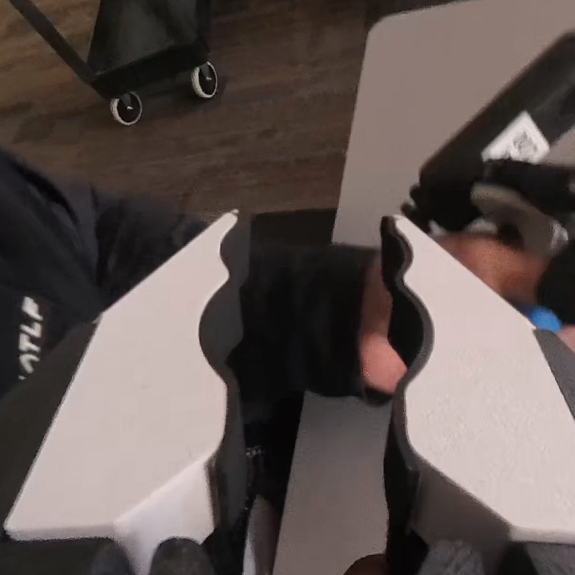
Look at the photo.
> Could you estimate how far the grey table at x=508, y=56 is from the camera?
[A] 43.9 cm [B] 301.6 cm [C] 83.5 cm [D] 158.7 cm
[A]
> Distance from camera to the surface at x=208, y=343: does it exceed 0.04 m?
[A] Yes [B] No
[A]
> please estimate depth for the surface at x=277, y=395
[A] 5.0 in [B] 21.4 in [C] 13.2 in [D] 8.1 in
[C]
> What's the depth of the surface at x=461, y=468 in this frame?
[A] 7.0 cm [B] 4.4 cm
[A]
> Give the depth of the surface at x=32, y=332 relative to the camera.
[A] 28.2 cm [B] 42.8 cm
[A]
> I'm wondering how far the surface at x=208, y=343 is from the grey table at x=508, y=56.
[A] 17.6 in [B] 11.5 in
[A]
